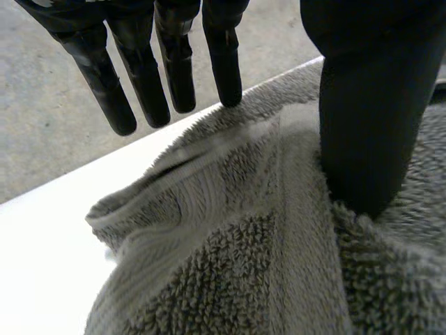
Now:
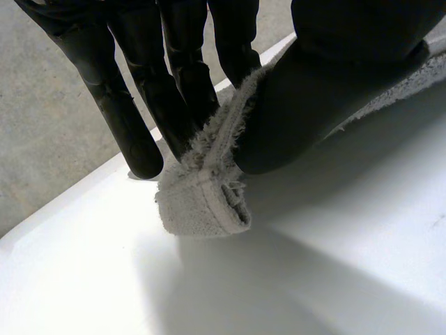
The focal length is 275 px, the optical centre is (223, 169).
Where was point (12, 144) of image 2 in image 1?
out of view
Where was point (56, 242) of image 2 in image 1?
out of view
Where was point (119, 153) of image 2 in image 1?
[49, 182]
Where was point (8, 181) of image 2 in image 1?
out of view
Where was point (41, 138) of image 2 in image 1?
out of view
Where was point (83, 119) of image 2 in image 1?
[9, 138]
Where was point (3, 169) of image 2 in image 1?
out of view
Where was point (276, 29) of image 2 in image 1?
[271, 63]
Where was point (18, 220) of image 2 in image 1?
out of view
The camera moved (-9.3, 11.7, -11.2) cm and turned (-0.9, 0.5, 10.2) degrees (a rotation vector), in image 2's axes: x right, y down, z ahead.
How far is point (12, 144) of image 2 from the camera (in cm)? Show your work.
Same point in image 1: out of view, so can't triangulate
Depth by eye ≈ 54.9 cm
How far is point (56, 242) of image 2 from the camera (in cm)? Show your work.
Same point in image 1: out of view, so can't triangulate
Depth by eye ≈ 35.1 cm
